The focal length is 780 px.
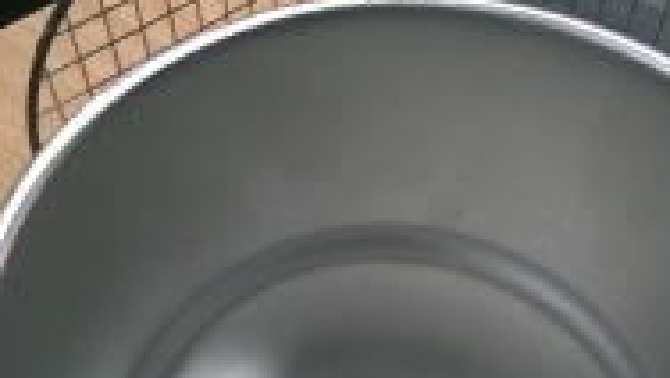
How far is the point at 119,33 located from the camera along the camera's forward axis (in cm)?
51.5

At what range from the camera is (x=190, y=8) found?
0.54 m

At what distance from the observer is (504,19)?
8.8 centimetres

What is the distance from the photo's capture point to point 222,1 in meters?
0.54
